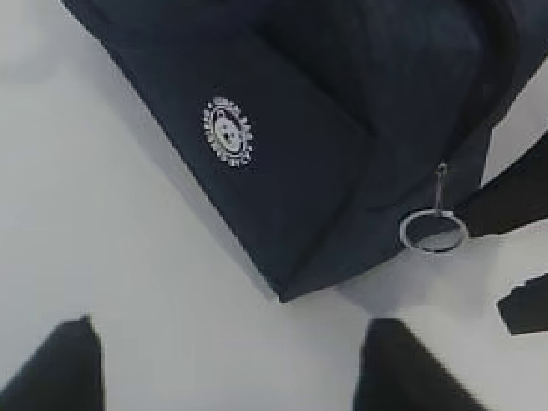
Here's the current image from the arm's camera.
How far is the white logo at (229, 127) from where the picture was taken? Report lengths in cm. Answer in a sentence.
The white logo at (229, 127) is at a depth of 40.6 cm.
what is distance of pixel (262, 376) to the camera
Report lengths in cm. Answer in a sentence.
Pixel (262, 376) appears at a camera distance of 42.7 cm.
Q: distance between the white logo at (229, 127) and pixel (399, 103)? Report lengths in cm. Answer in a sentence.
Measured in 3D, the distance from the white logo at (229, 127) to pixel (399, 103) is 9.3 cm.
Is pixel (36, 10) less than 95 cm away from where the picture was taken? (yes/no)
Yes.
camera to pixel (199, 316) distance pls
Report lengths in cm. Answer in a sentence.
Measured from the camera, pixel (199, 316) is 43.6 cm away.
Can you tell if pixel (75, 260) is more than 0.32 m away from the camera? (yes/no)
Yes.
